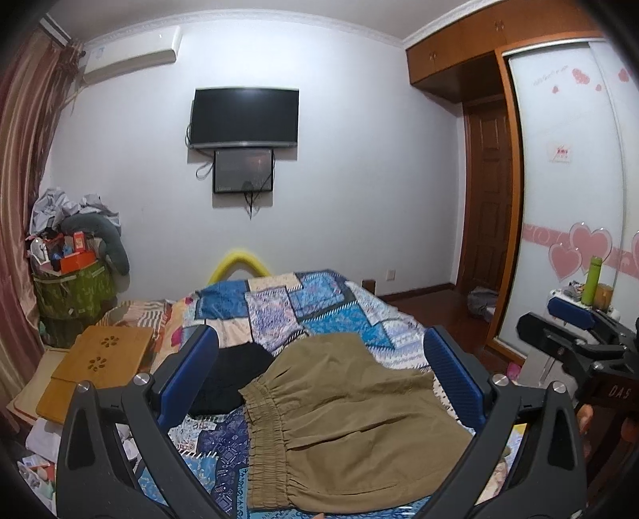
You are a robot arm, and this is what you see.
<question>How far does the spot at (286, 97) lie from the point of view of this shot? [centimeters]</question>
<answer>141.1 centimetres</answer>
<question>Give the depth of the spot at (292, 420) relative to the camera. [centimeters]</question>
<answer>32.0 centimetres</answer>
<question>The spot at (294, 372) is how far from the camera? [centimeters]</question>
<answer>44.9 centimetres</answer>
<question>Which of the spot at (328, 316) or the spot at (349, 465) is the shorter distance from the camera?</question>
<answer>the spot at (349, 465)</answer>
